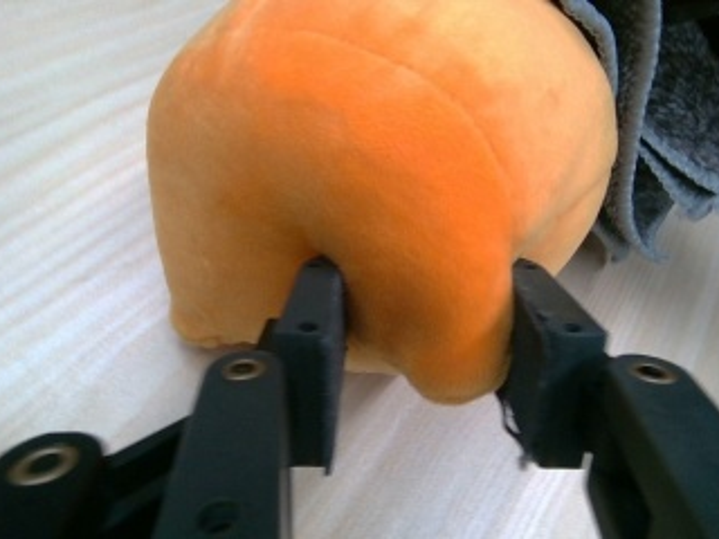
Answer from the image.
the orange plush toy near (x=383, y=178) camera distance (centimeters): 8.2
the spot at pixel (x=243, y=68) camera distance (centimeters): 8.7
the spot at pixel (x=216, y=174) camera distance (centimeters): 9.6
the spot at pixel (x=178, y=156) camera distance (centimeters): 9.9
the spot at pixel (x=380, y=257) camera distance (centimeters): 8.7
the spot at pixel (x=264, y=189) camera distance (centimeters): 9.3
